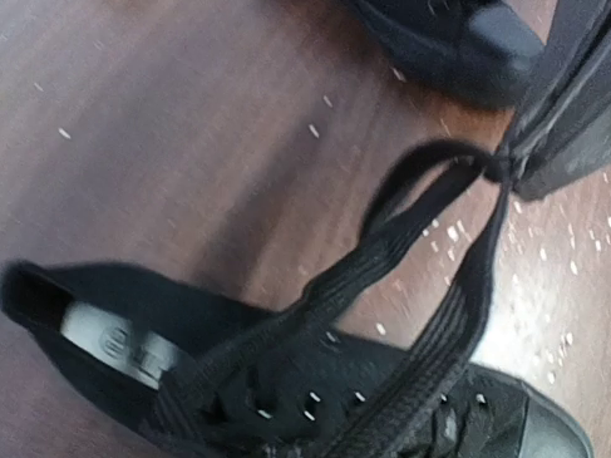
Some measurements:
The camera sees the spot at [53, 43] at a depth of 25.4 cm.
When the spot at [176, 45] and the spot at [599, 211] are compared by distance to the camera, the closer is the spot at [599, 211].
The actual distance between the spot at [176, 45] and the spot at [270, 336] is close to 20.3 cm.
